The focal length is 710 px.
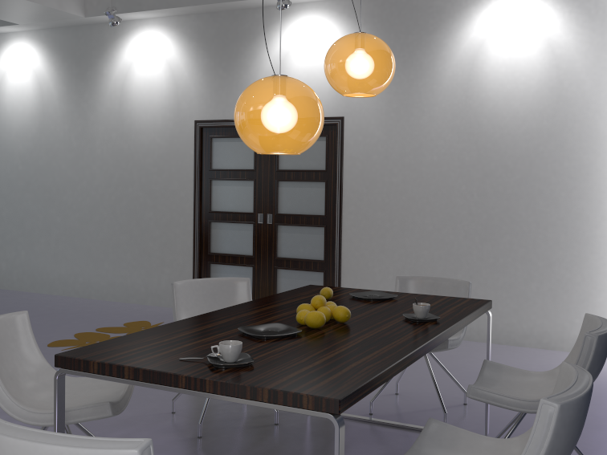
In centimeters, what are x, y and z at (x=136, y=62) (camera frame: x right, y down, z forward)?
(-188, -186, 802)

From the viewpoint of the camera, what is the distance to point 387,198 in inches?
265

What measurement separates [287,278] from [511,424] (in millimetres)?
4048

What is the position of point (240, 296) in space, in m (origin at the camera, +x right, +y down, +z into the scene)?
(-0.40, 0.43, 4.52)

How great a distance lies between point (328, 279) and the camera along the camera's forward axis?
7.08m

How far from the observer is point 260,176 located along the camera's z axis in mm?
7382

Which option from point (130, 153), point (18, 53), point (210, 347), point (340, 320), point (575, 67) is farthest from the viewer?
point (18, 53)

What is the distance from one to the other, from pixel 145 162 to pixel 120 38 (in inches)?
57.5

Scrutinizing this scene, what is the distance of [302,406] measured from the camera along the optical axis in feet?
7.06

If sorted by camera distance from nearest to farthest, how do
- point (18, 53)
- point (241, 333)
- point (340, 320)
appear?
point (241, 333) < point (340, 320) < point (18, 53)

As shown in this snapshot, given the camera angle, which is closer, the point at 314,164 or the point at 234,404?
the point at 234,404

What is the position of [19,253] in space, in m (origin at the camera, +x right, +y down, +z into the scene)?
(-3.51, 0.33, 8.99)

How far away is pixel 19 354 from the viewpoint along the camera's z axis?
3.25 meters

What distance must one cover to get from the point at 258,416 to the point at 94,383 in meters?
1.30

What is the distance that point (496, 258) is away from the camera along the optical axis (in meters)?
6.29

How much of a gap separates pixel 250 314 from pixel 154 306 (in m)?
4.90

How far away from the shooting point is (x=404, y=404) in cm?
458

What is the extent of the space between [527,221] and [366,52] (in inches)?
131

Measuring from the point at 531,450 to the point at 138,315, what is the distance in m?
5.92

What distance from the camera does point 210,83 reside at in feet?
24.9

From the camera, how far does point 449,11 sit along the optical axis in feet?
20.9

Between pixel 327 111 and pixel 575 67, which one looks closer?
pixel 575 67

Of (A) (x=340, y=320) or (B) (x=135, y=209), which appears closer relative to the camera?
(A) (x=340, y=320)
